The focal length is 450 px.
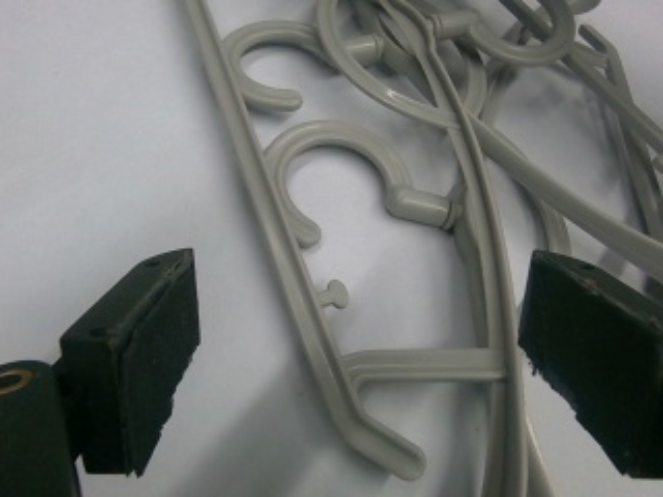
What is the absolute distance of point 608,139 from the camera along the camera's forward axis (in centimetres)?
25.6

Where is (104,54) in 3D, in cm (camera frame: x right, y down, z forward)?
(-10.8, -9.2, 21.0)

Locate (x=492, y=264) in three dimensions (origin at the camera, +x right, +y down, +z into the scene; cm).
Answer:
(6.5, 0.6, 18.4)

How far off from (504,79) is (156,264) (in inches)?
9.38

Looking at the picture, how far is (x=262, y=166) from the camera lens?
0.19 metres

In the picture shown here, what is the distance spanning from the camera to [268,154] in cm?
19.3

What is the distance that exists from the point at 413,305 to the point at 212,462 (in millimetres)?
90

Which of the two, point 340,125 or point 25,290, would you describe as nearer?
point 25,290

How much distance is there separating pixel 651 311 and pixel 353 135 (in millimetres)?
148

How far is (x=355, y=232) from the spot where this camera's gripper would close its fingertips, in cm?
7.5

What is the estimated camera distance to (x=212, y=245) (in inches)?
6.72

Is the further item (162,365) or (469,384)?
(469,384)

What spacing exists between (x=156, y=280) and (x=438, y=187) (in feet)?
0.51

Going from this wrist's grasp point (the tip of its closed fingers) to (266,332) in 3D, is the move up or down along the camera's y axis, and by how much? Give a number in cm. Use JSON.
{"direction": "down", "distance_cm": 2.2}

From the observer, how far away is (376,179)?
0.668 ft

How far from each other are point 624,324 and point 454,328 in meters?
0.10

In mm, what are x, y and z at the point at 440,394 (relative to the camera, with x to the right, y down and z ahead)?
(38, 52, 160)

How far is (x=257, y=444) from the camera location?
13.9 cm

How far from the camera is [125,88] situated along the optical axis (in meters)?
0.20

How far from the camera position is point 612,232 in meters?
0.17

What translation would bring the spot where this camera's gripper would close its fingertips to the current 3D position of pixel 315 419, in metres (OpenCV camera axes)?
(-0.012, 0.048, 0.033)

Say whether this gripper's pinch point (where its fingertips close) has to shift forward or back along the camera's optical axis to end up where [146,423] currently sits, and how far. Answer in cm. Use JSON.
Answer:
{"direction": "back", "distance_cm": 4.2}

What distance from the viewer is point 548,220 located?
0.21 meters

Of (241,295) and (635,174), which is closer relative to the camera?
(241,295)

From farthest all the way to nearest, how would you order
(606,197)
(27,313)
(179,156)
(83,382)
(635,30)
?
(635,30), (606,197), (179,156), (27,313), (83,382)

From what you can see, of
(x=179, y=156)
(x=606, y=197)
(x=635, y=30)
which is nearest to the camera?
(x=179, y=156)

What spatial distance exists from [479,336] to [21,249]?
0.556 ft
